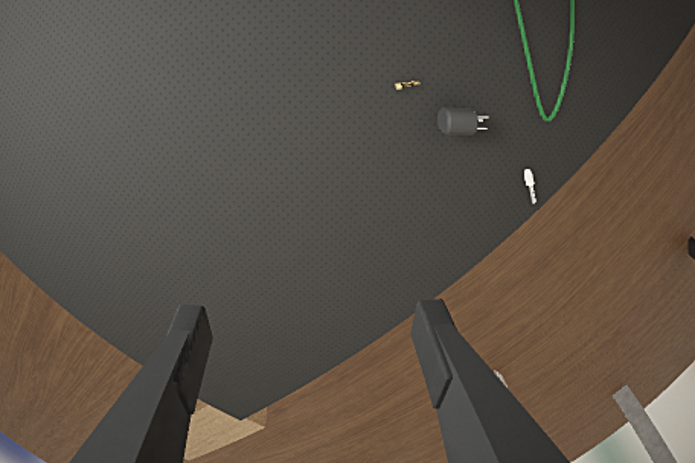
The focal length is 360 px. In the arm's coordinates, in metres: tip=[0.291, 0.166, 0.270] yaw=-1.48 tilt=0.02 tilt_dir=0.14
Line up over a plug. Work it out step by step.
Plug: at (459, 121)
Where the gripper would land: (307, 130)
Offset right in the image: about 0.156 m
Offset up in the image: about 0.019 m
Image right, in the arm's axes = (cos(yaw), sin(yaw)) = (cos(-1.48), sin(-1.48)) = (0.091, -0.996)
Image up, in the arm's axes = (-sin(yaw), cos(yaw)) = (0.996, 0.091)
Move = offset right * image right + offset up * image up = 0.156 * (0.091, -0.996) + 0.019 * (0.996, 0.091) = (0.033, -0.154) m
Goal = tip + move = (0.291, 0.166) + (0.033, -0.154) = (0.324, 0.012) m
Distance to move = sqrt(0.033^2 + (-0.154)^2) = 0.157 m
Already lined up (within 0.02 m)? 0.157 >= 0.02, so no
